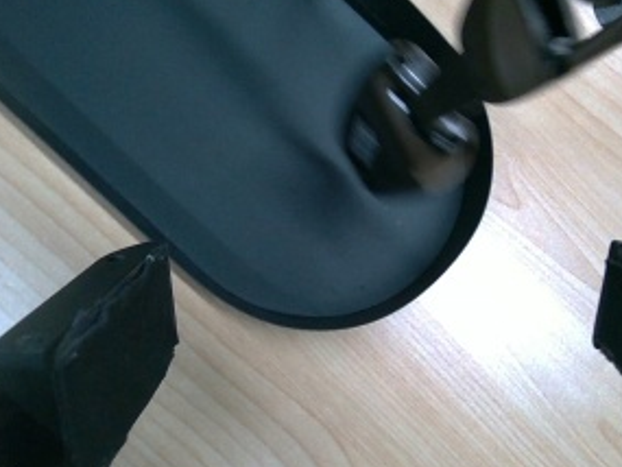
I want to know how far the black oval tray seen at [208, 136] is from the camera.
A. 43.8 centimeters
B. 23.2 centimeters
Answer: B. 23.2 centimeters
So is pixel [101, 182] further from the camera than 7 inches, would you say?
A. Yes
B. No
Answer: A. Yes
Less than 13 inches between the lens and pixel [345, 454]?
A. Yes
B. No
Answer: A. Yes
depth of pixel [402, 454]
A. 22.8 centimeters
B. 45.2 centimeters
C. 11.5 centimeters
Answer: A. 22.8 centimeters
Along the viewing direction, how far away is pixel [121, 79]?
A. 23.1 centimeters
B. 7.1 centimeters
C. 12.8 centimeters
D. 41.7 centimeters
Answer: A. 23.1 centimeters
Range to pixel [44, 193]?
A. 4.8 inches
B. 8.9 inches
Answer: B. 8.9 inches
